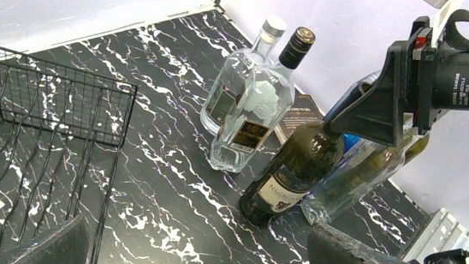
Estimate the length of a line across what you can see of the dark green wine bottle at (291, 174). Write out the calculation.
Physical size ≈ 7.0 cm
Edge pixels: (274, 157), (308, 191)
Size in pixels = √((308 - 274)² + (191 - 157)²) = 48 px
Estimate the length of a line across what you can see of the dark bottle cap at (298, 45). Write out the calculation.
Physical size ≈ 5.3 cm
Edge pixels: (285, 65), (309, 29)
Size in pixels = √((309 - 285)² + (65 - 29)²) = 43 px
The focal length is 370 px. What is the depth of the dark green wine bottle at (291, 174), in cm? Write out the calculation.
Distance from the camera = focal length × physical size / size in pixels = 370 × 7.0 / 48 = 54.0 cm
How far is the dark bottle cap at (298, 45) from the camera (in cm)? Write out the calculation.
Distance from the camera = focal length × physical size / size in pixels = 370 × 5.3 / 43 = 45.6 cm
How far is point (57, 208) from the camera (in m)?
0.533
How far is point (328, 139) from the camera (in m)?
0.482
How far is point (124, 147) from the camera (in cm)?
63.0
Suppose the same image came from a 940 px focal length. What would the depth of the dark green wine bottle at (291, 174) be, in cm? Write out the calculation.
Distance from the camera = focal length × physical size / size in pixels = 940 × 7.0 / 48 = 137.1 cm
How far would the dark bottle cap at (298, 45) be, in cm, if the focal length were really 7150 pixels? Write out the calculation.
Distance from the camera = focal length × physical size / size in pixels = 7150 × 5.3 / 43 = 881.3 cm
